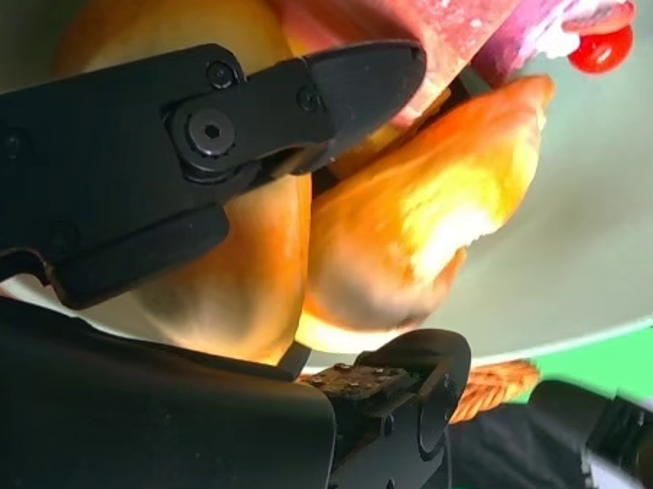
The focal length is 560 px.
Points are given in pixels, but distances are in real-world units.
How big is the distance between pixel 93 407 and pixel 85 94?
0.039 metres

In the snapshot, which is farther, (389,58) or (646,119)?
(646,119)

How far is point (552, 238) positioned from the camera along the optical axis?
0.230 meters

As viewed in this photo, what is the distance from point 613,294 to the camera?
0.683 ft

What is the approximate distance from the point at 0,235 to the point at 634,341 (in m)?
0.574

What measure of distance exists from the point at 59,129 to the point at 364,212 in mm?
104

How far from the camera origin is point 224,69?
0.086 m

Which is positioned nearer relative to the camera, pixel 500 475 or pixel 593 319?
pixel 593 319

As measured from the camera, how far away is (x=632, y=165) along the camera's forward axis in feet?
0.694

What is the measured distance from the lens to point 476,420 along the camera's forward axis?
1.011m

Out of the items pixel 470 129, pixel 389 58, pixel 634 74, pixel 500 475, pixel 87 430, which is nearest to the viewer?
pixel 87 430

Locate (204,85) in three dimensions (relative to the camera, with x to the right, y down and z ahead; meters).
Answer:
(-0.018, -0.023, 0.082)

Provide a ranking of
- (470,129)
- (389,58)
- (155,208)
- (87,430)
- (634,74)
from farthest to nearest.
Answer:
1. (634,74)
2. (470,129)
3. (389,58)
4. (155,208)
5. (87,430)

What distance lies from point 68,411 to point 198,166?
0.124 feet

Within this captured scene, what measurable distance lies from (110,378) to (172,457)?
11 mm

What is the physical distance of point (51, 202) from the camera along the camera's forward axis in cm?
6.9

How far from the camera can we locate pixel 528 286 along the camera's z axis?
0.229 meters

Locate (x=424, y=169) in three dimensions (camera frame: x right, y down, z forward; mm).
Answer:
(28, -21, 162)

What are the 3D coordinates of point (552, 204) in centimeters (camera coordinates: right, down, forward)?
(9.3, -1.7, 23.0)

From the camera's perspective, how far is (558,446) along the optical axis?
3.481 ft

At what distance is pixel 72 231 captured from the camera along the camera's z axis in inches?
2.77

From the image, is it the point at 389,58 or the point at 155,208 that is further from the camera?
the point at 389,58

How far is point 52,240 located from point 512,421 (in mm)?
1094
